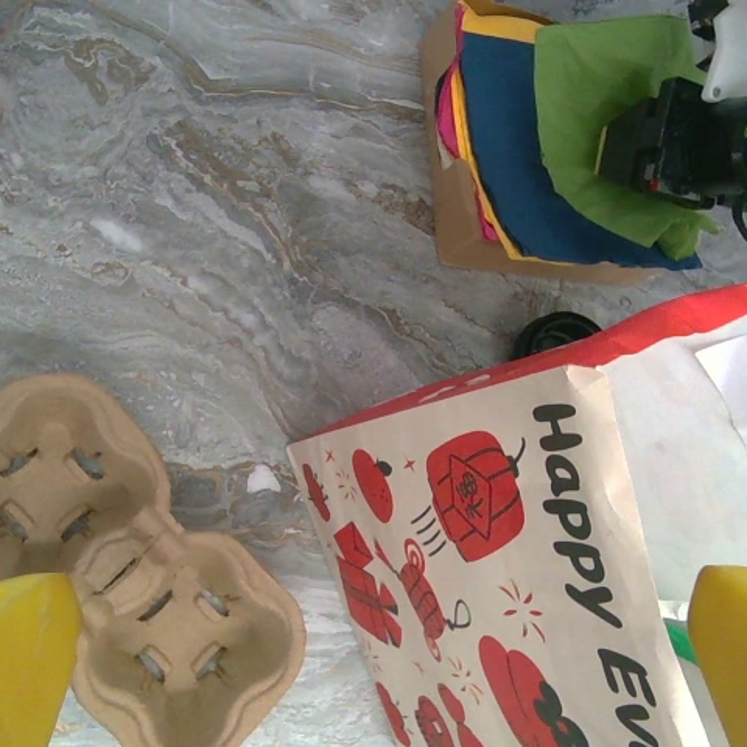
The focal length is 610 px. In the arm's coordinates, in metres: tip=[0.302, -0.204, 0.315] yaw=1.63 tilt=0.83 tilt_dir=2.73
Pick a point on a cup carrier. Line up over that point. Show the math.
Cup carrier: at (100, 576)
Going straight down, the gripper lands at: (163, 561)
Offset right in the picture ≈ -0.029 m
Offset up in the picture ≈ -0.006 m
Picture right, in the arm's axes = (cos(yaw), sin(yaw)) = (cos(1.63), sin(1.63)) = (-0.059, 0.998)
Picture up, in the arm's axes = (-sin(yaw), cos(yaw)) = (-0.998, -0.059)
Move = offset right × picture right + offset up × picture up = -0.029 × (-0.059, 0.998) + (-0.006) × (-0.998, -0.059) = (0.008, -0.029) m
Target = tip + move = (0.302, -0.204) + (0.008, -0.029) = (0.310, -0.233) m
Distance to move = √(0.008² + (-0.029)²) = 0.030 m
Lined up to begin with (within 0.02 m)? 0.030 ≥ 0.02, so no
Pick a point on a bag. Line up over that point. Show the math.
Bag: at (551, 528)
Going straight down, the gripper lands at: (163, 561)
Offset right in the picture ≈ 0.093 m
Offset up in the picture ≈ 0.014 m
Picture right, in the arm's axes = (cos(yaw), sin(yaw)) = (cos(1.63), sin(1.63)) = (-0.059, 0.998)
Picture up, in the arm's axes = (-sin(yaw), cos(yaw)) = (-0.998, -0.059)
Move = offset right × picture right + offset up × picture up = 0.093 × (-0.059, 0.998) + 0.014 × (-0.998, -0.059) = (-0.019, 0.092) m
Target = tip + move = (0.302, -0.204) + (-0.019, 0.092) = (0.283, -0.112) m
Distance to move = √((-0.019)² + 0.092²) = 0.094 m
Lined up to begin with (within 0.02 m)? 0.094 ≥ 0.02, so no
